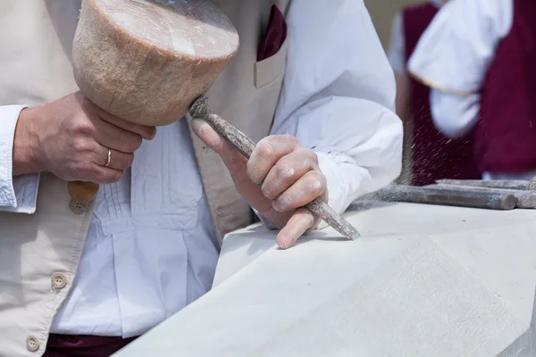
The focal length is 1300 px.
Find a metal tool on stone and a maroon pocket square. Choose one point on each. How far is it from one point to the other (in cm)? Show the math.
Metal tool on stone: pixel (448, 197), depth ≈ 154.7 cm
Maroon pocket square: pixel (272, 35), depth ≈ 149.4 cm
Difference across the image ≈ 28.1 cm
Depth difference = 154.7 - 149.4 = 5.3 cm
Distance = √(difference across the image² + depth difference²) = √(28.1² + 5.3²) = 28.6 cm
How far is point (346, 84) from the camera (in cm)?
153.4
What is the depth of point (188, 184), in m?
1.472
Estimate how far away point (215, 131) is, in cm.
133.9
